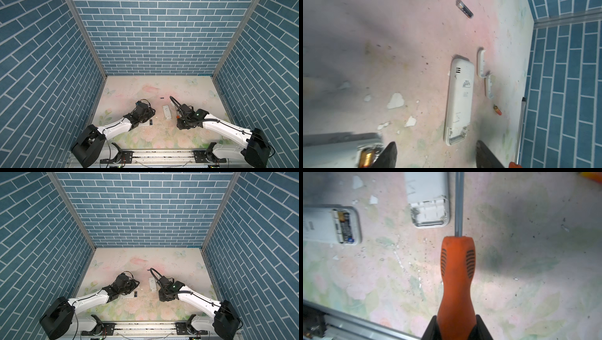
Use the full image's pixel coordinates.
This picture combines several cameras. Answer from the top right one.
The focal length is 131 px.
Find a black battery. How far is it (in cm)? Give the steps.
Pixel: (464, 8)
Opposite edges: (456, 0), (471, 17)
Size in the image = √((471 − 456)² + (17 − 0)²) = 23 px
Actual size ≈ 4.1 cm
Depth = focal length × actual size / size in the image = 131 × 4.1 / 23 = 23.4 cm
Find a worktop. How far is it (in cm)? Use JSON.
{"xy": [333, 24], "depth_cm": 11.1}
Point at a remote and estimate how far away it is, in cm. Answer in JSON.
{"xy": [313, 160], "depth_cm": 10.2}
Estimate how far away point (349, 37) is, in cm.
11.9
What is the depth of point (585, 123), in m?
0.496
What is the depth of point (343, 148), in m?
0.116
